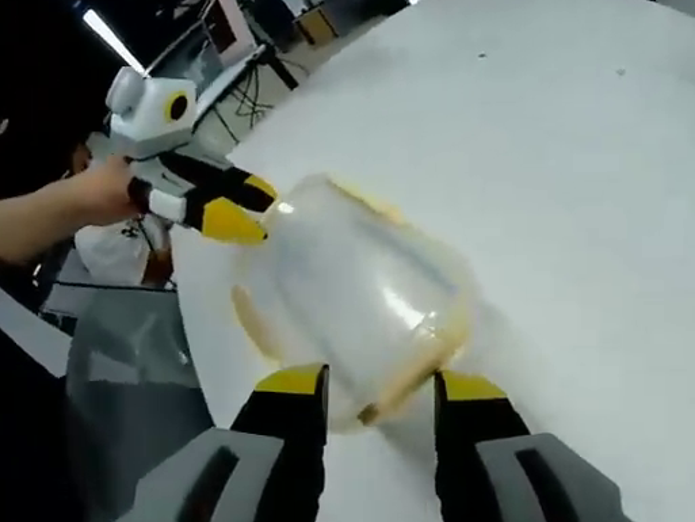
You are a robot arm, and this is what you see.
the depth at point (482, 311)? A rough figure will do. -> 18 cm
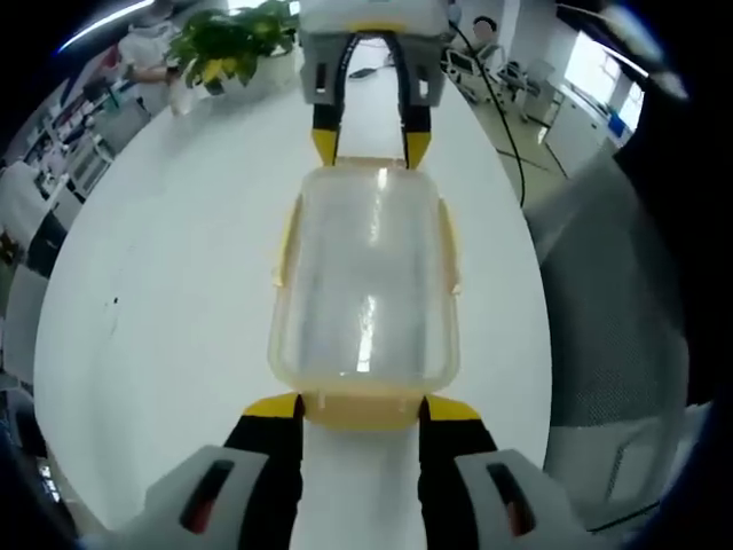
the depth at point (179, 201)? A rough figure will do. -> 29 cm
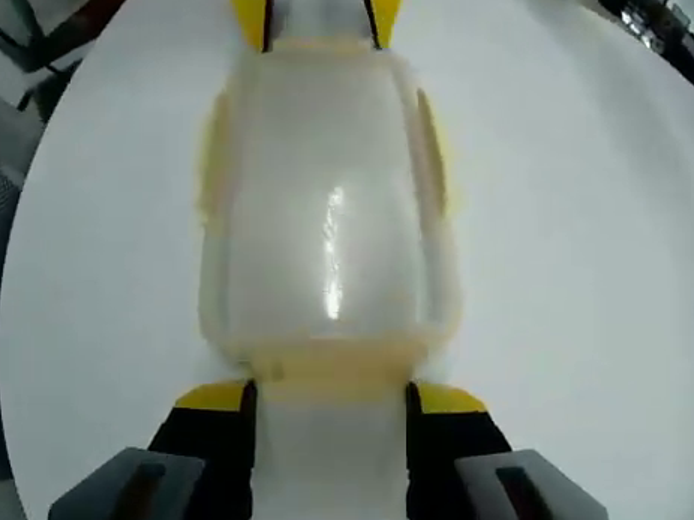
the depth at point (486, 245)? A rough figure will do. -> 15 cm
